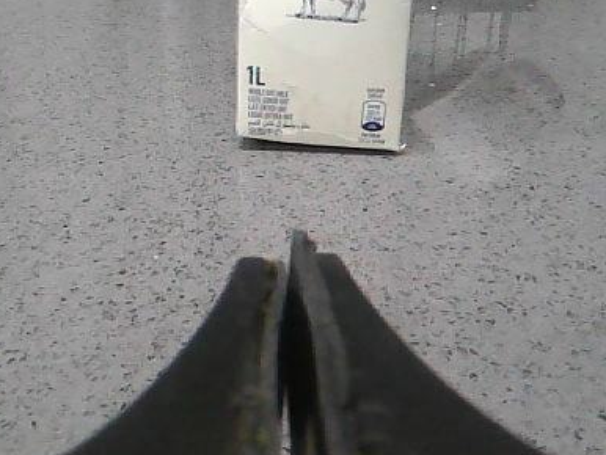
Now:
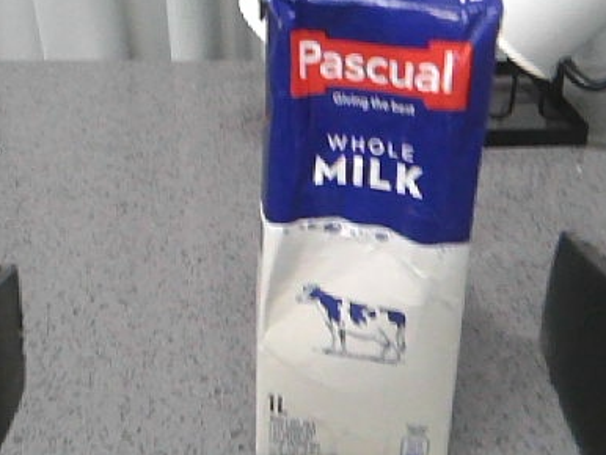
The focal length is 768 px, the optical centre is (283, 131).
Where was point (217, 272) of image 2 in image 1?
[201, 57]
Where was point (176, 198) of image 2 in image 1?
[163, 22]
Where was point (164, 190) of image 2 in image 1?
[151, 17]
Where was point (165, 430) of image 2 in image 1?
[156, 132]
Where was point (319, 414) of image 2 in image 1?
[292, 82]
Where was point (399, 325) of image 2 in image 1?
out of view
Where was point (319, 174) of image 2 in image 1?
out of view
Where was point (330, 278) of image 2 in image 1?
out of view
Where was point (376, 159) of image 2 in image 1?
out of view
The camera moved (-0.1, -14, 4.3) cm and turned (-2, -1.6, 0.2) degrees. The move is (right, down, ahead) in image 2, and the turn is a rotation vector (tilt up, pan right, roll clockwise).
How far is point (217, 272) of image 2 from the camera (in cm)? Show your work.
In image 1: (201, 57)
Lens distortion: small
Without the rotation = (201, 57) rotated by (2, 1.6, -0.2) degrees = (222, 30)
Disparity in y = 30 - 272 = -242 px
Pixels from centre = 30 - 131 = -101 px
Depth = (focal length * move down - pixels from centre * move ahead) / disparity = (768 * (-14) - (-101) * 4.3) / (-242) = (-10752 - (-434.3)) / (-242) = -10317.7 / (-242) = 42.6 cm
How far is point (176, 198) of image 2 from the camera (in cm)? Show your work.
In image 1: (163, 22)
Lens distortion: small
Without the rotation = (163, 22) rotated by (2, 1.6, -0.2) degrees = (184, -5)
Disparity in y = -5 - 198 = -203 px
Pixels from centre = -5 - 131 = -136 px
Depth = (focal length * move down - pixels from centre * move ahead) / disparity = (768 * (-14) - (-136) * 4.3) / (-203) = (-10752 - (-584.8)) / (-203) = -10167.2 / (-203) = 50.1 cm
